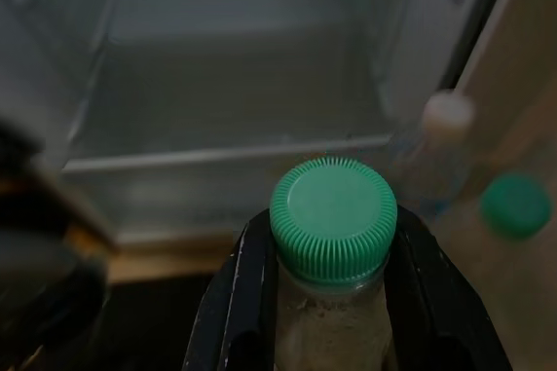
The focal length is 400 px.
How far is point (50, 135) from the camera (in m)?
0.47
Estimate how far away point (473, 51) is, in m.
0.30
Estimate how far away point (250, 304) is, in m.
0.07
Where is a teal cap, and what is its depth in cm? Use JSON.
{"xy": [334, 220], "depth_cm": 8.4}
